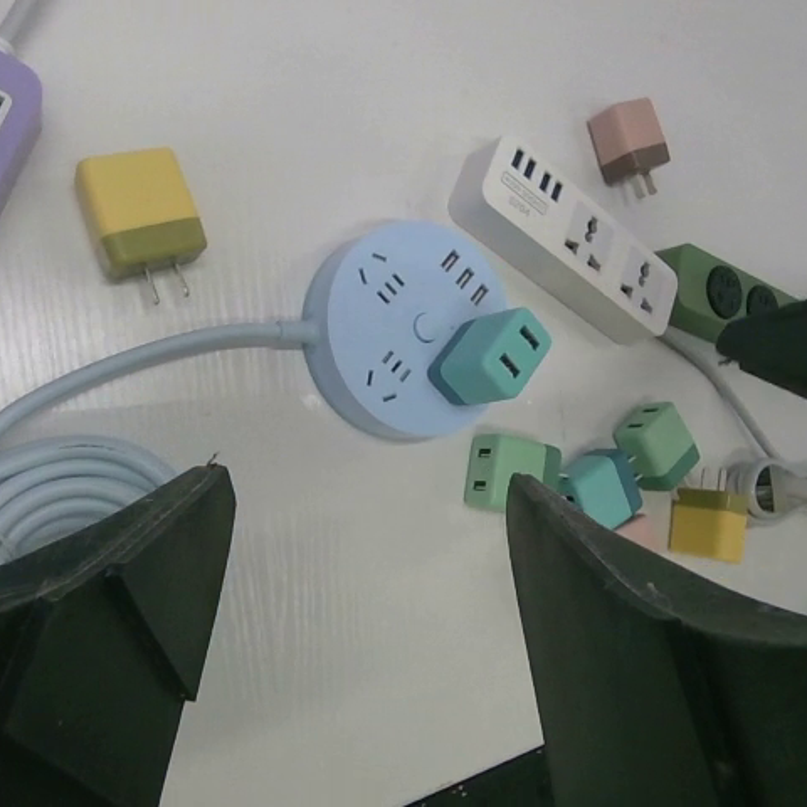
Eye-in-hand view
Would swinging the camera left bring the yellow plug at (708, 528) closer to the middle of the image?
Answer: no
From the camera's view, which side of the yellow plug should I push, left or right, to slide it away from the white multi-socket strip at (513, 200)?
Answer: left
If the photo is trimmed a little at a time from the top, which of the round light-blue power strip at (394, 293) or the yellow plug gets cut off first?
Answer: the round light-blue power strip
